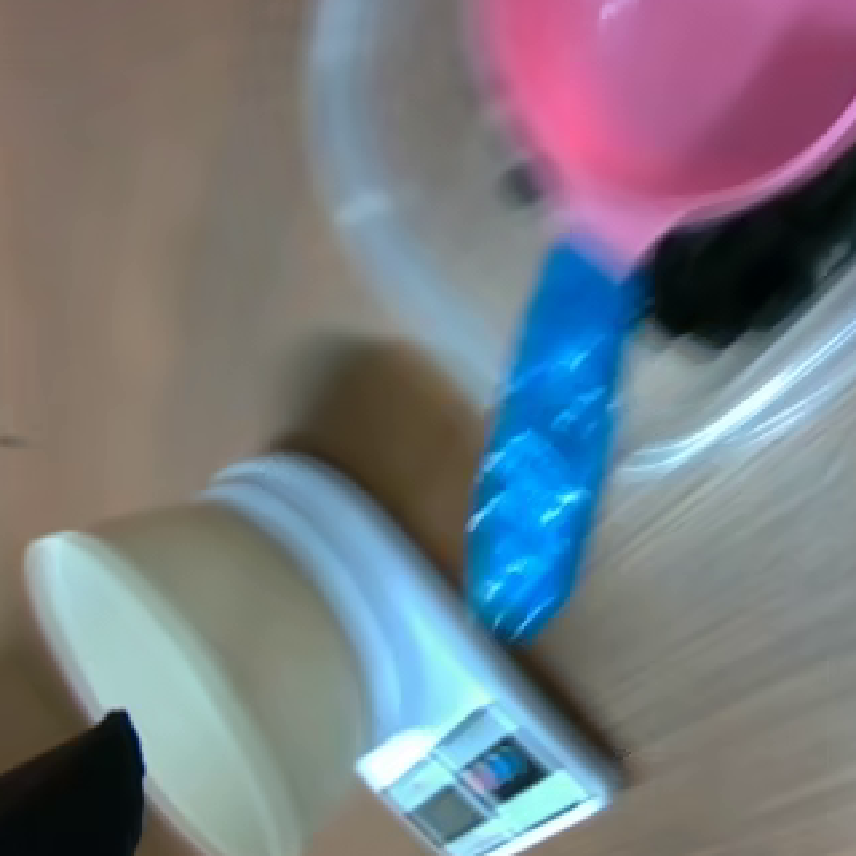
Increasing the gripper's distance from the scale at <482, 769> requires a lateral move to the right.
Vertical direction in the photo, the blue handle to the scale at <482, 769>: down.
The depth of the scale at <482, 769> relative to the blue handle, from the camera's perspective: farther.
